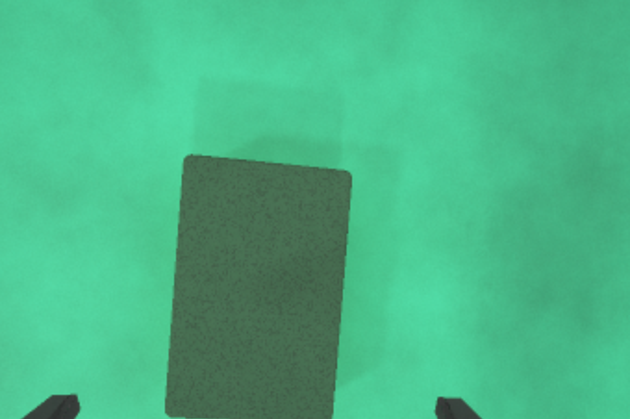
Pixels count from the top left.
<question>what's the forward distance to the sponge from the fingertips along the tool axis
[inches] Format: JSON</question>
<answer>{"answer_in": 2.5}</answer>
<question>Check whether the surface at column 247, row 323 sits less than 6 in away from the jaw tips. Format: JSON</question>
<answer>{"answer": true}</answer>
